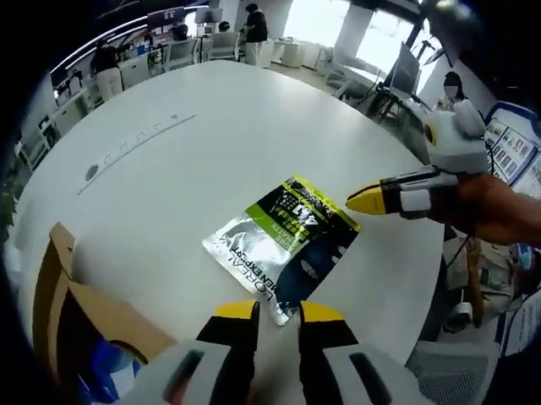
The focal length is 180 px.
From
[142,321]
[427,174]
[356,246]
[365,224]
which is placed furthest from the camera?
[365,224]

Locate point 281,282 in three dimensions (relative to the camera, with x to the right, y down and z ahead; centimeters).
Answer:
(0.2, 6.5, 17.5)

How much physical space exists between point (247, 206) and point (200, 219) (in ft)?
0.192

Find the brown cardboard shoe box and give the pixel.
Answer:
[63, 308]

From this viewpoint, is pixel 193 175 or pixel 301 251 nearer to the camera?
pixel 301 251

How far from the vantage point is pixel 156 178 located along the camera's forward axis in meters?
0.208

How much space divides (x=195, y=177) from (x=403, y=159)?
19.11 inches

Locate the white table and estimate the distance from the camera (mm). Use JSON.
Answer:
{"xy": [211, 127], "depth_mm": 279}

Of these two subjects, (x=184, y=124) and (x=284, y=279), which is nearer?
(x=284, y=279)

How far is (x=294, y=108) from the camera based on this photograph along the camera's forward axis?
368 millimetres

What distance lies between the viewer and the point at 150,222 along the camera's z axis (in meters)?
0.178

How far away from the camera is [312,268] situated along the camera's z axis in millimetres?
188

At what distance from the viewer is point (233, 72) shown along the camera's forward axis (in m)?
0.474

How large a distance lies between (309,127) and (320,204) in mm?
197

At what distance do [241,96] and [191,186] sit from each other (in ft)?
1.002

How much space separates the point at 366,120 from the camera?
437 mm

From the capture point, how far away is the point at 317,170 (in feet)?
0.874

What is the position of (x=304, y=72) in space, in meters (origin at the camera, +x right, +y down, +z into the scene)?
(0.543, -3.071, 2.757)

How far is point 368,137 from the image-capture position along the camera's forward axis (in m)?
0.372
